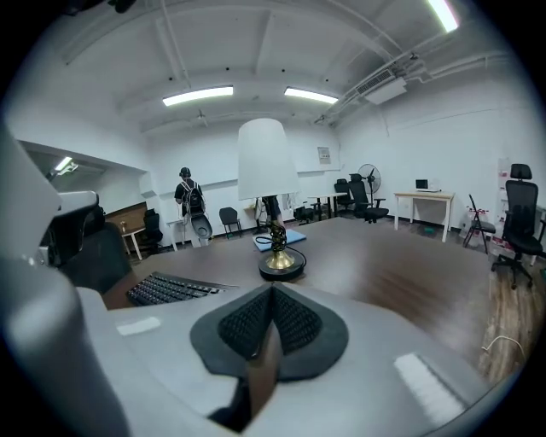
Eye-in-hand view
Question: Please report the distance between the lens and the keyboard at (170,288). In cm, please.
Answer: approximately 27.9 centimetres

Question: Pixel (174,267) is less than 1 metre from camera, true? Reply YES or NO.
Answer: YES

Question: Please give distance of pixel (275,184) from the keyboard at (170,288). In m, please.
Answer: approximately 0.396 metres

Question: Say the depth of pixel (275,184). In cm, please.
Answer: approximately 24.8 centimetres

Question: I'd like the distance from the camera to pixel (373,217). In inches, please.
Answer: approximately 78.3 inches

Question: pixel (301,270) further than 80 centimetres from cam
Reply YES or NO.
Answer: NO

